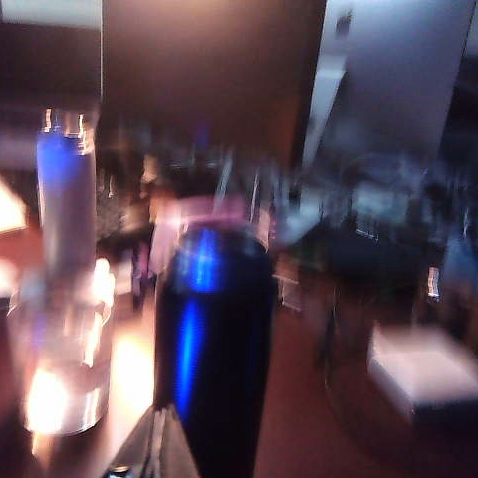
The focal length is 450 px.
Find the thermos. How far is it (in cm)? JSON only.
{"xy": [213, 350], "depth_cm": 21.1}
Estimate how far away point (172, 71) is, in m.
0.907
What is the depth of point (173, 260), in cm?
22.8
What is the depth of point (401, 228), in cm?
82.1
